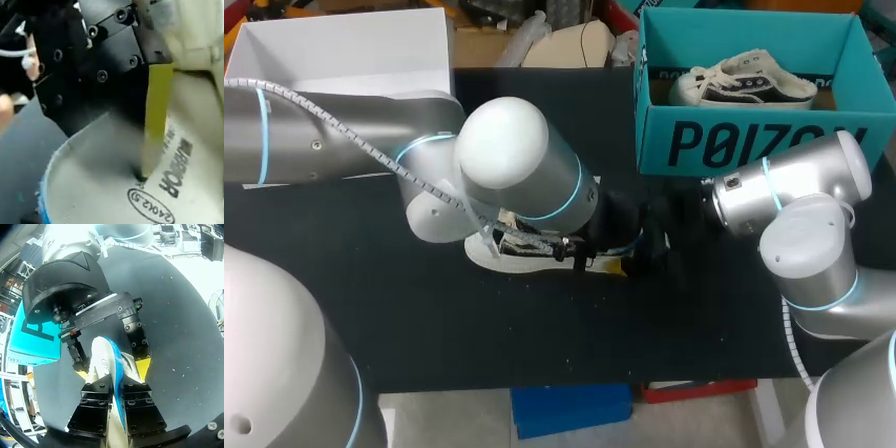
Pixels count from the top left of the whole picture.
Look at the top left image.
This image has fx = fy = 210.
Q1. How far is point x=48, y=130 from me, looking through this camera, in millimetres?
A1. 226

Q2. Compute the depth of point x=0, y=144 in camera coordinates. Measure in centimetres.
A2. 21.7

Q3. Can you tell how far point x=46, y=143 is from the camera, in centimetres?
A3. 20.4

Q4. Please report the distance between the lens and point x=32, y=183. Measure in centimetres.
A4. 15.8

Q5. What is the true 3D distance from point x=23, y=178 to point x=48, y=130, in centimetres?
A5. 7.0

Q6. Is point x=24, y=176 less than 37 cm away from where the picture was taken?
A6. yes

